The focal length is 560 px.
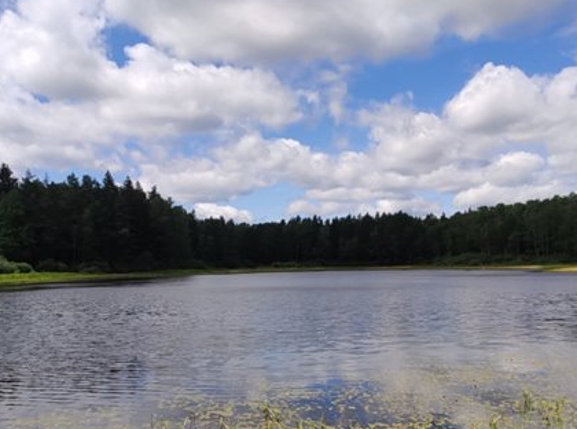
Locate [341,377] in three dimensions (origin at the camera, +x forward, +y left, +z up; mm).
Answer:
(16957, -1608, -5244)

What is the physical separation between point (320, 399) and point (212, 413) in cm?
296

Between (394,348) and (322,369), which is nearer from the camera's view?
(322,369)

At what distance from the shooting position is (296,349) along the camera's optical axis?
2254 cm

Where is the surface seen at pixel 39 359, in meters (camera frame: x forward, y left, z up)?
(21.37, 10.00, -5.98)

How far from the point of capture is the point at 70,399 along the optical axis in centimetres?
1492

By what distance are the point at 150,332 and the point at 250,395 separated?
51.4 feet

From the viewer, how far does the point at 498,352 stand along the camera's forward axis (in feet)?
69.3

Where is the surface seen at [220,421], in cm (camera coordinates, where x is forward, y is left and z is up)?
(1210, 157, -480)

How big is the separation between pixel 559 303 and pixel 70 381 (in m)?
37.3

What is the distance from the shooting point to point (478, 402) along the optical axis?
13.4m

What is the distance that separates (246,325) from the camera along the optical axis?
31500 mm

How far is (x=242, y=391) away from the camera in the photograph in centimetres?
1534

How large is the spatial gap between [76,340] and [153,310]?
577 inches

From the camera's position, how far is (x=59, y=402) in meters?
14.6

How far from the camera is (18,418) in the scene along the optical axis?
13.0 m

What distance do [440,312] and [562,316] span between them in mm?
7247

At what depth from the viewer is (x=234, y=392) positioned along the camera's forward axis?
15201mm

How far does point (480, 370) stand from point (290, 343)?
9.19 m
